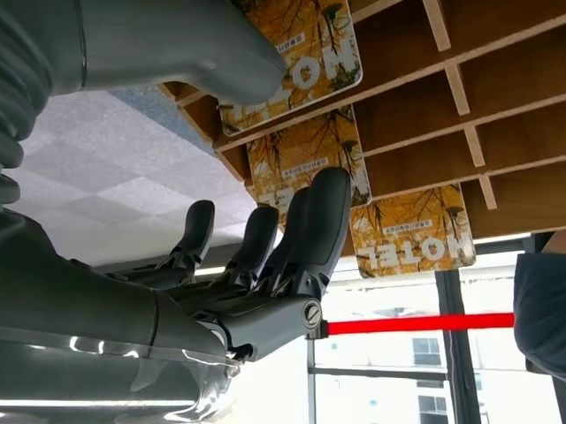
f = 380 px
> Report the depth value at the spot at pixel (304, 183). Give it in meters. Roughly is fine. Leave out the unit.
0.14
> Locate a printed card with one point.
(309, 162)
